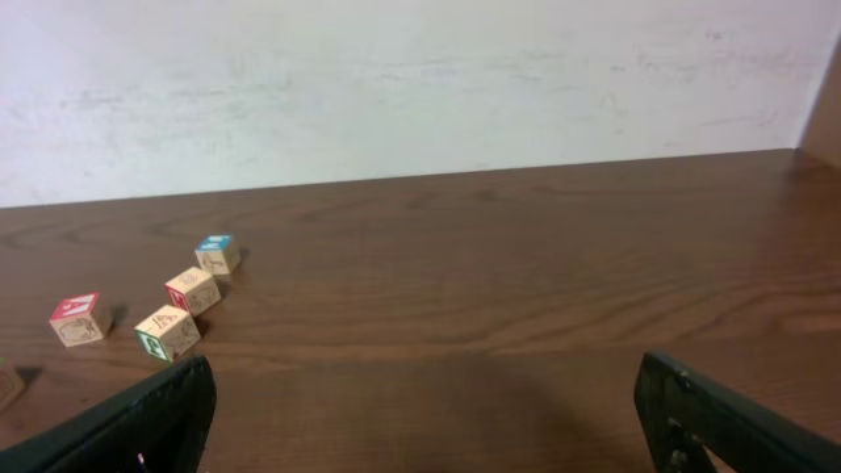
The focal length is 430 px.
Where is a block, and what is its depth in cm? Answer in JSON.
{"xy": [80, 321], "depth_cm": 34.9}
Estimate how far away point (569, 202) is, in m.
0.51
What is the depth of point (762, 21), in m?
0.52
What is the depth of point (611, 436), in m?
0.25
